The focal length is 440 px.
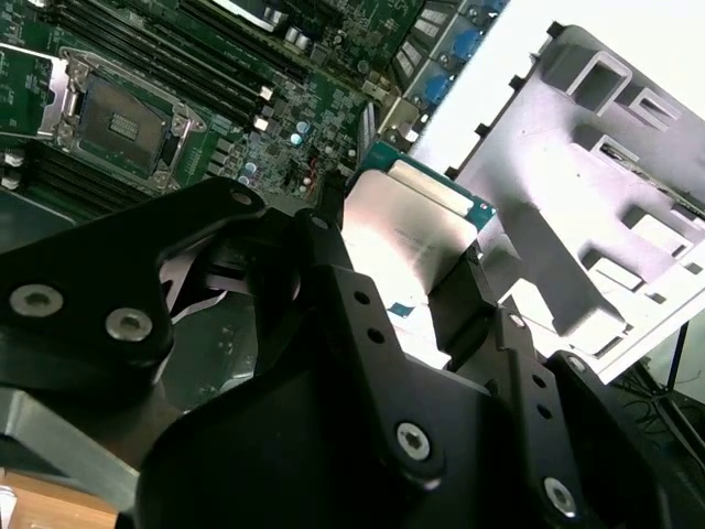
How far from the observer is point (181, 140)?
1.024 feet

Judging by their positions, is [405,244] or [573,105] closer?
[405,244]

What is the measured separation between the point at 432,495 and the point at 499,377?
4.1cm

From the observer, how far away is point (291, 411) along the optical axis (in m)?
0.07

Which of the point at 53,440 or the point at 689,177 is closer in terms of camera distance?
the point at 53,440

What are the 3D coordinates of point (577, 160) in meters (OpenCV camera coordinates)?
(0.174, -0.078, 0.333)

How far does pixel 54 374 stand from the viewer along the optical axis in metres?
0.06

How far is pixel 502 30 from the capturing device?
145 millimetres

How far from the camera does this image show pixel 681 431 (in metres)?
1.11

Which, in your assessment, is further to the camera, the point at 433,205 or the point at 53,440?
the point at 433,205

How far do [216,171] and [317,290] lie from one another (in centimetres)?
26.0

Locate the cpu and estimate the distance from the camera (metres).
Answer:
(410, 226), 0.143 metres

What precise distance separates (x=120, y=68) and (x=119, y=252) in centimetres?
27.2

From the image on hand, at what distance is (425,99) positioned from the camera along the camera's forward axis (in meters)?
0.19

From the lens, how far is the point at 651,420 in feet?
5.51

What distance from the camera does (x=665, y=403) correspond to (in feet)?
3.83

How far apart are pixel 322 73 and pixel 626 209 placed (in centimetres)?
26.7

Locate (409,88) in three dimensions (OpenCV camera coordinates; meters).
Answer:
(0.026, -0.078, 0.194)
